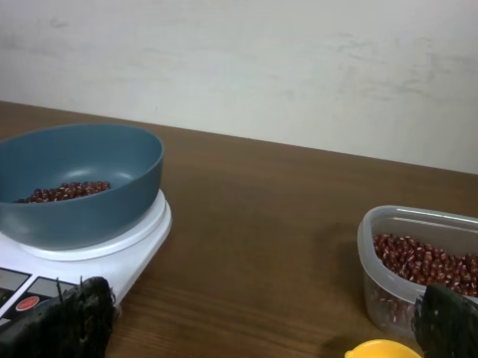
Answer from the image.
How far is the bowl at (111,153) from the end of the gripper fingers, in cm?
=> 35.6
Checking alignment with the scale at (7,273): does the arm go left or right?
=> left
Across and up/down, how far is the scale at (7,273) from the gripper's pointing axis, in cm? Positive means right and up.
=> -22.9, -12.1
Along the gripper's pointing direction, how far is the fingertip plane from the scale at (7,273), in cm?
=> 14.6
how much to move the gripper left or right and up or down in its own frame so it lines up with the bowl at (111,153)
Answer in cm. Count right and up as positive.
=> -19.3, -6.3
